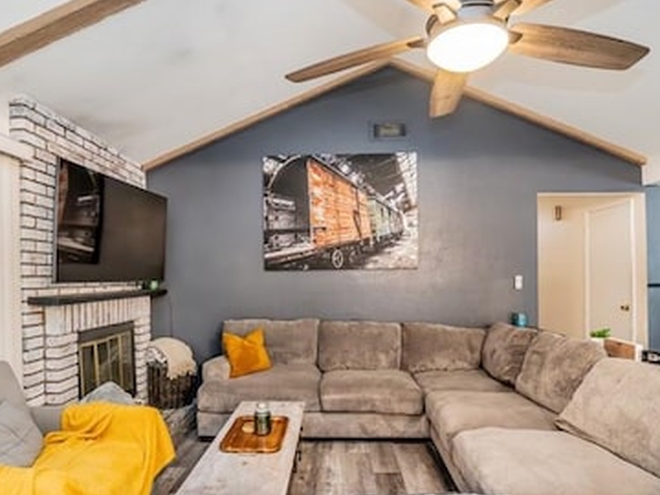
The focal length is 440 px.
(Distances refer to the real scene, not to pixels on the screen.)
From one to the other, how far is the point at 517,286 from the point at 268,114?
290 centimetres

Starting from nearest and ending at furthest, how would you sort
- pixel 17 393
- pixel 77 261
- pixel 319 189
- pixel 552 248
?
pixel 17 393 < pixel 77 261 < pixel 319 189 < pixel 552 248

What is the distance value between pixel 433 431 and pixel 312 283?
1.82 meters

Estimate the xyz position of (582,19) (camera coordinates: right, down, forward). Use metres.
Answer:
(1.48, -1.33, 2.67)

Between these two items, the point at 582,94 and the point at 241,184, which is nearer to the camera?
the point at 582,94

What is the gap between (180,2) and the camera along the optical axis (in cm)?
243

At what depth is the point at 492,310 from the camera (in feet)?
14.0

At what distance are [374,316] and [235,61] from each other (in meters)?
2.51

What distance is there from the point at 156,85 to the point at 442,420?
2895mm

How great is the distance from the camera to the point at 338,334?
397 centimetres

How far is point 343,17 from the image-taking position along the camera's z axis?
3.13 metres

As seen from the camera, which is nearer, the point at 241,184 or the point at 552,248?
the point at 241,184

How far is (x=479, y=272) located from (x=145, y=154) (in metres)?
3.31

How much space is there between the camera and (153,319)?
430 centimetres

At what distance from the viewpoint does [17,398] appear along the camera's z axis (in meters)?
2.29

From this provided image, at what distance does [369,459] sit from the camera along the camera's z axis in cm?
299

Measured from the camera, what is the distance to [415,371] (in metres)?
3.80

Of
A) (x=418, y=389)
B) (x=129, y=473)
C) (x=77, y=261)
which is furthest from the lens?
(x=418, y=389)

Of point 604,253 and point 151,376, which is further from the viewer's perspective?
point 604,253

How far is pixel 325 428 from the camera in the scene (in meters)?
3.29

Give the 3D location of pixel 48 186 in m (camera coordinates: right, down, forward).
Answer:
(-1.78, -0.38, 2.84)

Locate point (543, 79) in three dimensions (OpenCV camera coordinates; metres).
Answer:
(1.69, -1.31, 3.56)

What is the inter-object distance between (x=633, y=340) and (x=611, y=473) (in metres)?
3.02
